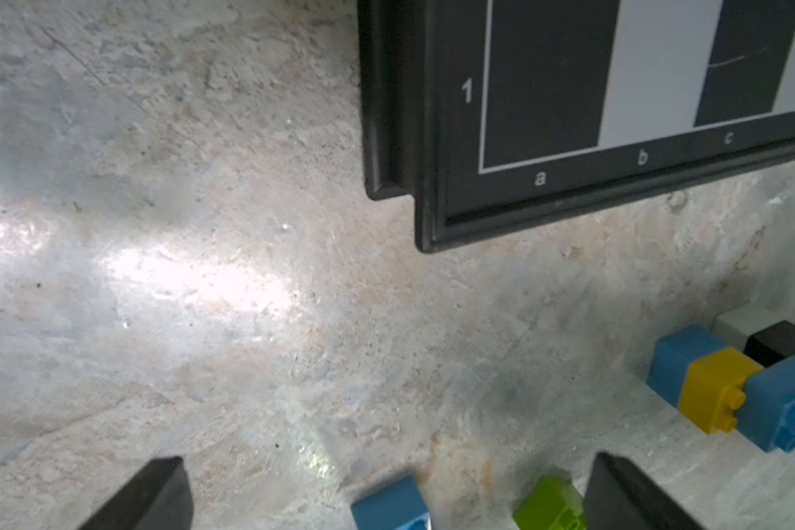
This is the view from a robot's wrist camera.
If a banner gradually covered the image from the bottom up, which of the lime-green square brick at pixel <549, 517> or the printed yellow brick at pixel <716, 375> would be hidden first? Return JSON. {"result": "the lime-green square brick"}
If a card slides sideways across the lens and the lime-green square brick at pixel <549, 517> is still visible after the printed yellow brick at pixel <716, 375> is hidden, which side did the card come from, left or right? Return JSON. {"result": "right"}
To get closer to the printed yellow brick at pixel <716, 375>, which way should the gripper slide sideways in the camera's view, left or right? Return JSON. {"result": "right"}
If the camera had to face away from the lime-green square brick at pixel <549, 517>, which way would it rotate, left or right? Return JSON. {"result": "left"}
